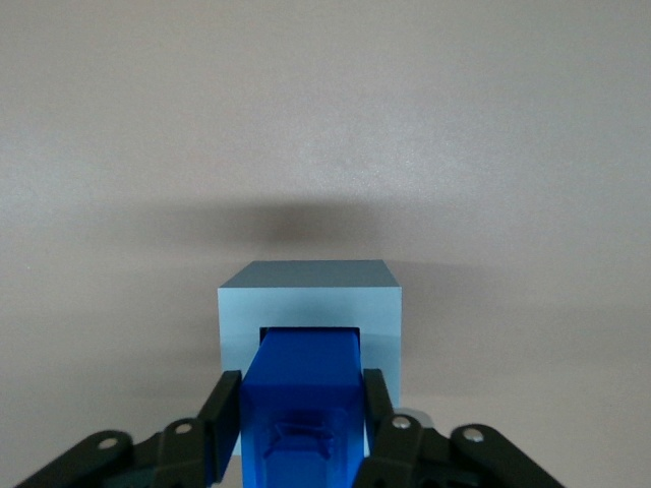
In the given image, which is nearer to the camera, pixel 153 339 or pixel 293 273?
pixel 293 273

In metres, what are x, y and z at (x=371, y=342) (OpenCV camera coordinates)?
(0.021, 0.048, 0.194)

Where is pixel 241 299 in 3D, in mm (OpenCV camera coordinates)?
(-43, 27, 192)

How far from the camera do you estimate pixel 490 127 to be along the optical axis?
257 millimetres

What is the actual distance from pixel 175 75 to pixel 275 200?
0.342 feet

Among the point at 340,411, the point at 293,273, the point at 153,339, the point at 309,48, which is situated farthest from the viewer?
the point at 153,339

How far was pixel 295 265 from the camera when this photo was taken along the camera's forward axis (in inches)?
9.87

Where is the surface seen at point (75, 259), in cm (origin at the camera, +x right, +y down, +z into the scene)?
(-17.8, 1.1, 27.1)

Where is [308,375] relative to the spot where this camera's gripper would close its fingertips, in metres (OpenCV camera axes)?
(0.002, -0.005, -0.010)

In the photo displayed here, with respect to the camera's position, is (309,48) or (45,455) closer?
(309,48)

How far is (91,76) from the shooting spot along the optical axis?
0.840ft

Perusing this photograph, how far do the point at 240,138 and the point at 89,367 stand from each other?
0.649 ft

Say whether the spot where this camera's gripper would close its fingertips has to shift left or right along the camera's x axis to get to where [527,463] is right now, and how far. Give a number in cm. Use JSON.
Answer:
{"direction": "right", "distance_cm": 5.5}

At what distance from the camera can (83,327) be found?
27.8cm

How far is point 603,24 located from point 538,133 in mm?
77

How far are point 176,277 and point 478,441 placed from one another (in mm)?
229

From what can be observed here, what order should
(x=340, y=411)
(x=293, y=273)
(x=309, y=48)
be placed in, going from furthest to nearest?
(x=309, y=48) → (x=293, y=273) → (x=340, y=411)

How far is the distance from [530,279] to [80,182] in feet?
1.034

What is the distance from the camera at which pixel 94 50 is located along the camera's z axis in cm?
25.4

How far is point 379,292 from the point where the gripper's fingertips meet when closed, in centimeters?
5.8

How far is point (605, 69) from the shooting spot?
251mm

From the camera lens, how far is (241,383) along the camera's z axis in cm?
13.8

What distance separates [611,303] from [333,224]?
202 mm

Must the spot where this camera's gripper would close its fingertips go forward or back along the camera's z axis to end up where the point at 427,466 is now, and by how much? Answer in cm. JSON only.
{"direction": "back", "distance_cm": 6.2}

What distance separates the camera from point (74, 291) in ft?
0.900

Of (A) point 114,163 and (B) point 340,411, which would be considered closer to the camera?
(B) point 340,411

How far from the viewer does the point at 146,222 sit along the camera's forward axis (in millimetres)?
268
